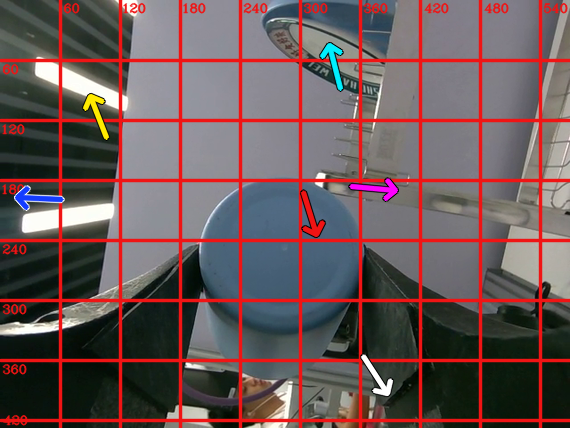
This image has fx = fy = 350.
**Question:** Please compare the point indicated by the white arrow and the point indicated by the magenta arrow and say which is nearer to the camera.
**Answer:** point indicated by the white arrow

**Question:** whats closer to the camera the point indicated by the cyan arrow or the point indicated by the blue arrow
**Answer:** point indicated by the cyan arrow

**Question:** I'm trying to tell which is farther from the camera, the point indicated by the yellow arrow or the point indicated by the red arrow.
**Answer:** point indicated by the yellow arrow

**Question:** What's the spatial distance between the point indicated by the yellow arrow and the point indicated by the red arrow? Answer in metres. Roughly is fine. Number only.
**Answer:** 2.8

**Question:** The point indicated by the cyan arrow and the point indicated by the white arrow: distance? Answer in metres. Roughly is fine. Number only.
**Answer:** 0.4

